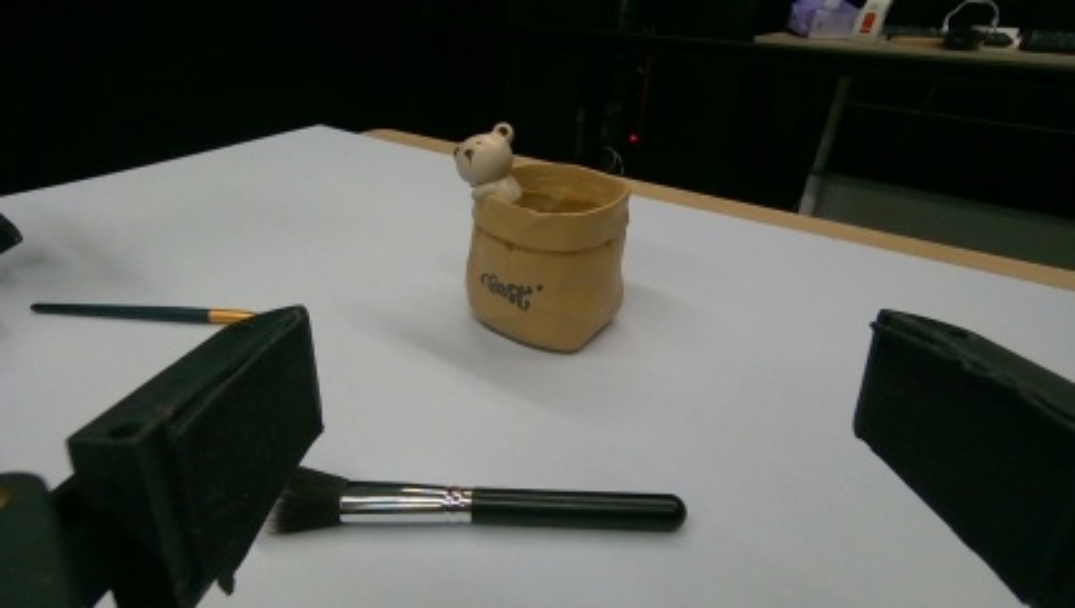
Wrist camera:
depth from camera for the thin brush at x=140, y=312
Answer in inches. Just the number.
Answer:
12.0
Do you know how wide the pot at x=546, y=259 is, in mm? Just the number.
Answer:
75
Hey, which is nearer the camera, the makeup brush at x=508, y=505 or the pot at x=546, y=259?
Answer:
makeup brush
